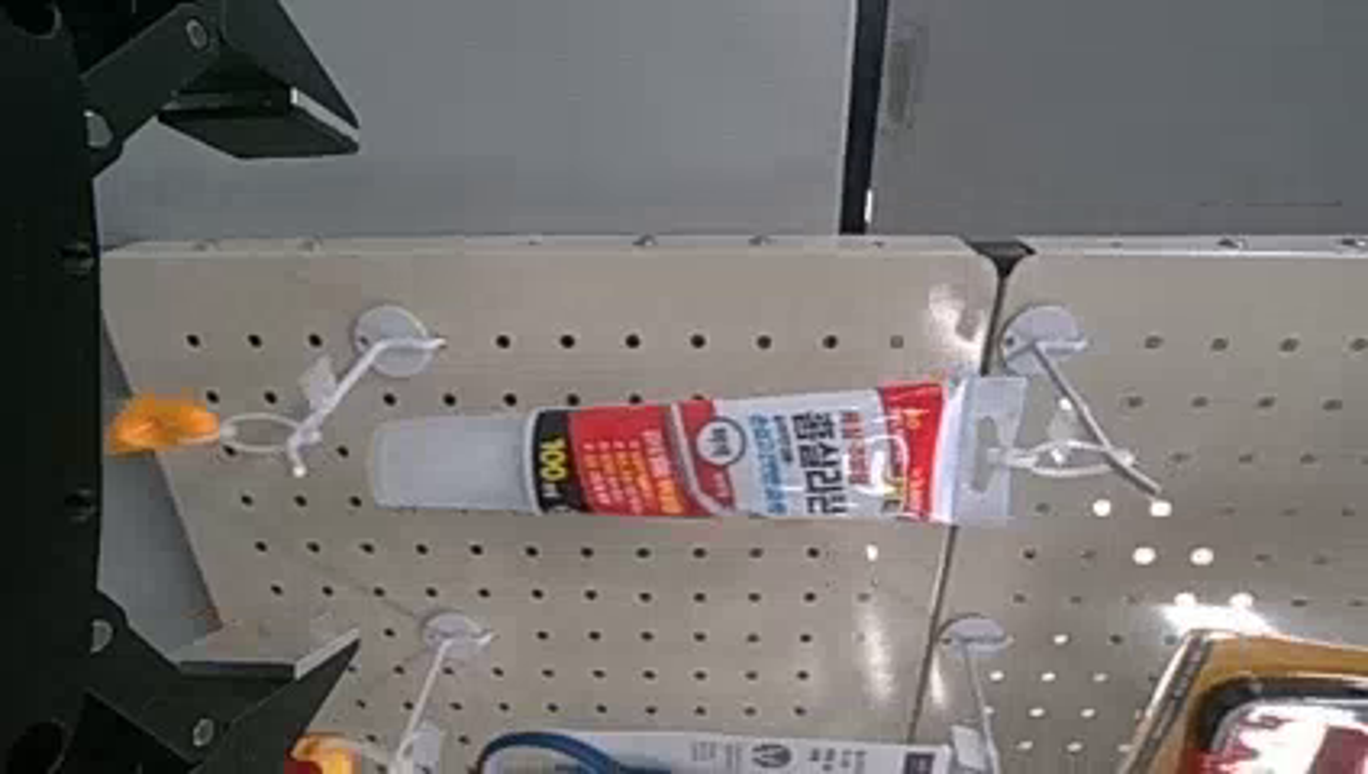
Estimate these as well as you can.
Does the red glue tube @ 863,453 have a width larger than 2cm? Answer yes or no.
Yes
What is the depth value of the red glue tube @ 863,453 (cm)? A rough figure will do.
22cm
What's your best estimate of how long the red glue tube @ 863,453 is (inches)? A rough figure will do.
8in
